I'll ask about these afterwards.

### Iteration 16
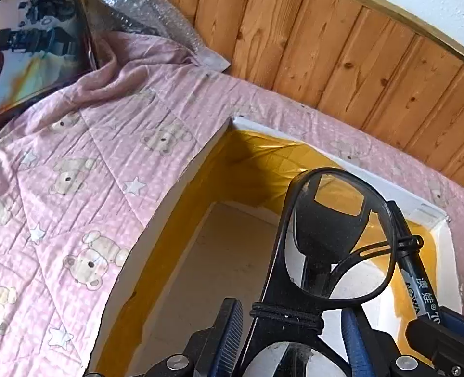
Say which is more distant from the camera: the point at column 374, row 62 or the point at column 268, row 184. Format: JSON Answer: {"answer": "point at column 374, row 62"}

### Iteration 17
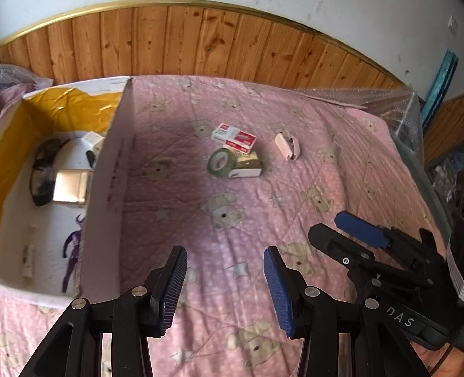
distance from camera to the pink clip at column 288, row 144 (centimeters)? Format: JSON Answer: {"answer_cm": 39.2}
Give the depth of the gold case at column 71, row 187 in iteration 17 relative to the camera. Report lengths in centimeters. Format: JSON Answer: {"answer_cm": 20.7}
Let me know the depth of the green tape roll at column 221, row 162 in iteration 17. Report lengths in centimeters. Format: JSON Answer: {"answer_cm": 32.4}
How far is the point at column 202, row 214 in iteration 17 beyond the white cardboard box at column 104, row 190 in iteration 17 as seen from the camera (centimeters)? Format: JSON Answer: {"answer_cm": 11.8}
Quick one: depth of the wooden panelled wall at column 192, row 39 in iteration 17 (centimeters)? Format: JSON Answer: {"answer_cm": 44.8}
